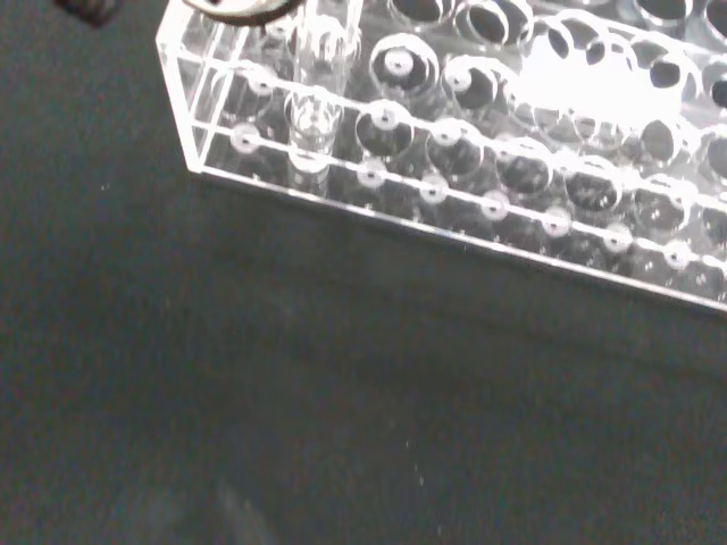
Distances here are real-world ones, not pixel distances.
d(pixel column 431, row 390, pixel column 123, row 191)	13.1 cm
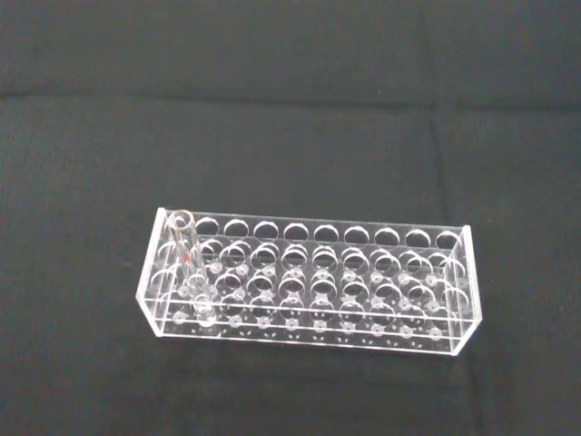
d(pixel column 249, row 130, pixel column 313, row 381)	28.4 cm
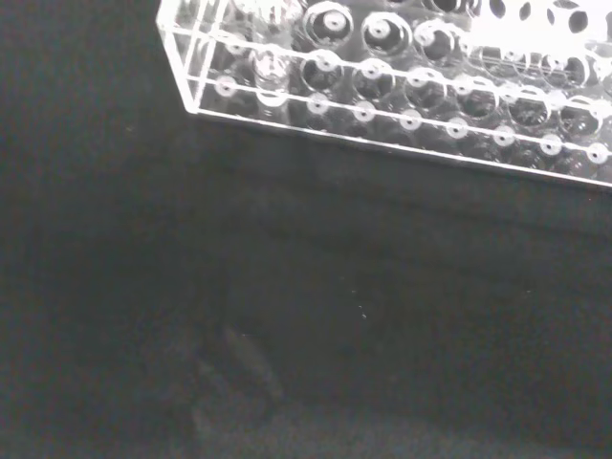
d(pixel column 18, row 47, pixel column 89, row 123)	6.0 cm
